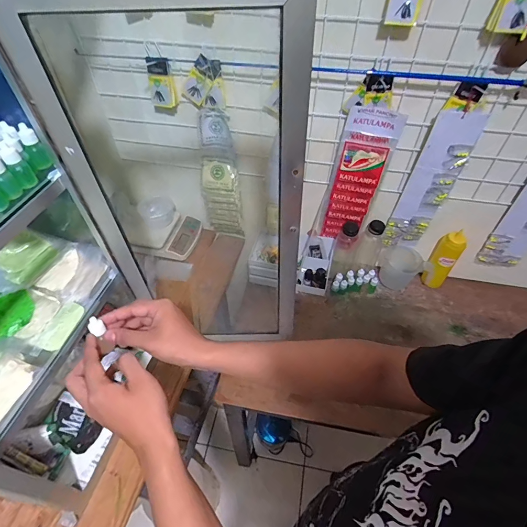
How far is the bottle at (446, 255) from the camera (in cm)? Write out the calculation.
Edges: (461, 230), (425, 286)
Real size ≈ 18.8 cm
Size in pixels = √((461 - 425)² + (286 - 230)²) = 67 px
Focal length ≈ 340 px
Distance = focal length · real size / size in pixels = 340 · 18.8 / 67 = 95.4 cm
